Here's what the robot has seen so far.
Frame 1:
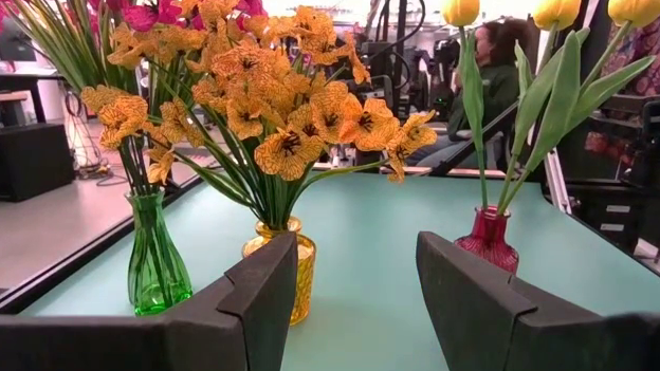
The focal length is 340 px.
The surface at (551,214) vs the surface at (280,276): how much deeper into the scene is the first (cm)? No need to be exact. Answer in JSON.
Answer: {"result_cm": 55}
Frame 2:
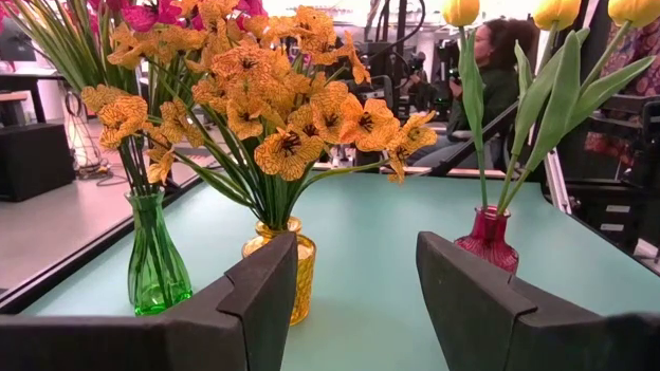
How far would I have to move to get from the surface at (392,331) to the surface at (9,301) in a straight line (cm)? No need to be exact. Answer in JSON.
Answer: {"result_cm": 39}
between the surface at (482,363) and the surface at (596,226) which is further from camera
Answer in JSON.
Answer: {"result": "surface at (596,226)"}
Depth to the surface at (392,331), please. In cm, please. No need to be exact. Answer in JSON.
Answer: {"result_cm": 34}
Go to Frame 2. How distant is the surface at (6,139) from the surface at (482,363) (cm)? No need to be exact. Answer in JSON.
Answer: {"result_cm": 398}
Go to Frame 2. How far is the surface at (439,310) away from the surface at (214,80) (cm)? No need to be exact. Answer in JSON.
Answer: {"result_cm": 21}
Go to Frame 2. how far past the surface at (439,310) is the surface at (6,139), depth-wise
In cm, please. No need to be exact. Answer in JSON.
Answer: {"result_cm": 279}
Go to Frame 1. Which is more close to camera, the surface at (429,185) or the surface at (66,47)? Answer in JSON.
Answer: {"result": "surface at (66,47)"}
